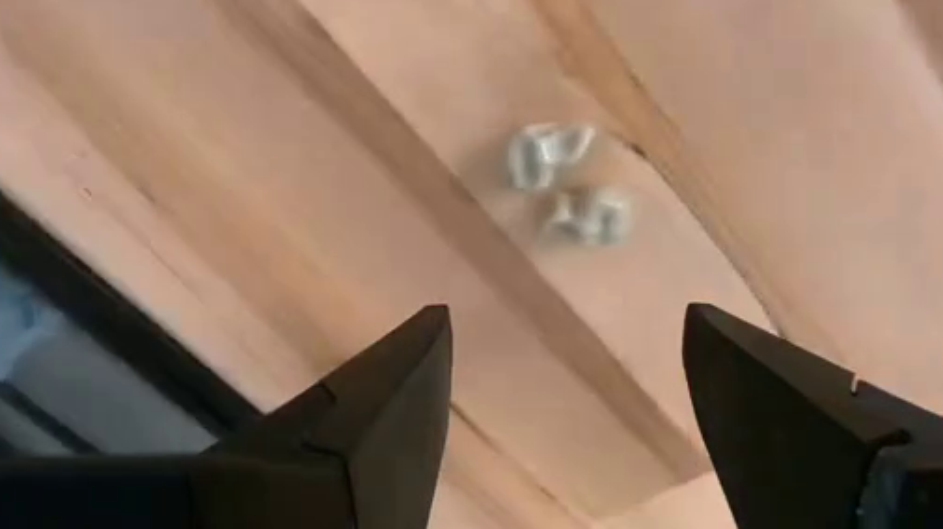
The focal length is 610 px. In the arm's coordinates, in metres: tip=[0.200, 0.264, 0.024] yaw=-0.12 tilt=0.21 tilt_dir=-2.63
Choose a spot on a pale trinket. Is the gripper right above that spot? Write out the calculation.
Pale trinket: pixel (595, 218)
Going straight down, the gripper lands at: (591, 247)
Error right in the picture ≈ 0.000 m
Error up in the picture ≈ 0.007 m
Picture right, in the arm's axes = (cos(yaw), sin(yaw)) = (cos(-0.12), sin(-0.12)) = (0.993, -0.120)
Picture up, in the arm's axes = (-sin(yaw), cos(yaw)) = (0.120, 0.993)
Move = error right × picture right + error up × picture up = 0.000 × (0.993, -0.120) + 0.007 × (0.120, 0.993) = (0.001, 0.007) m
Target = tip + move = (0.200, 0.264) + (0.001, 0.007) = (0.201, 0.271) m
Length of the move = √(0.001² + 0.007²) = 0.007 m
Lined up (within 0.02 m)? 0.007 < 0.02, so yes
